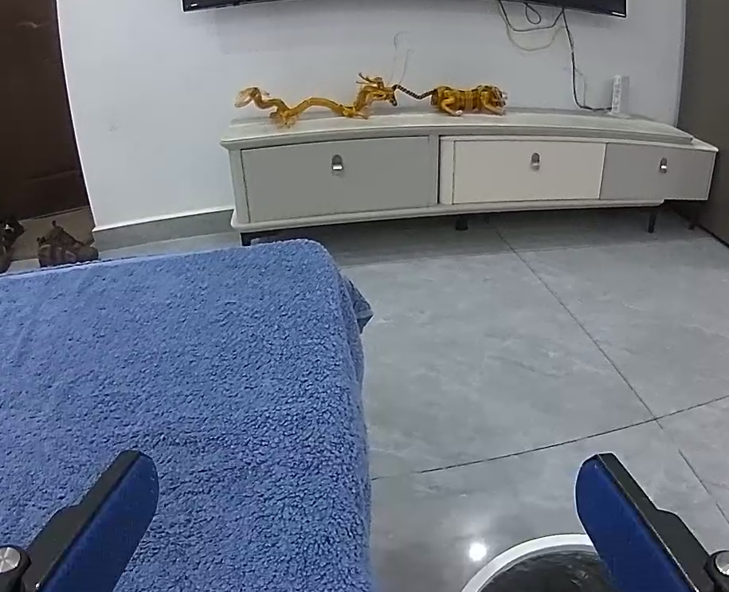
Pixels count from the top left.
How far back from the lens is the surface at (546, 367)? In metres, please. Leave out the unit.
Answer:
1.03
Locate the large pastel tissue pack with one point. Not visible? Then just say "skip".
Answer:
skip
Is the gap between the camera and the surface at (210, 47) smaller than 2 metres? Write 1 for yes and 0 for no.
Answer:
1
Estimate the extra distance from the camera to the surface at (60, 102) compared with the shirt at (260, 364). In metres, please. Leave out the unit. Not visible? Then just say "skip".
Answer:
skip
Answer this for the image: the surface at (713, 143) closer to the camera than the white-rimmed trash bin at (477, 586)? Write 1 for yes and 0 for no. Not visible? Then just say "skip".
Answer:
0
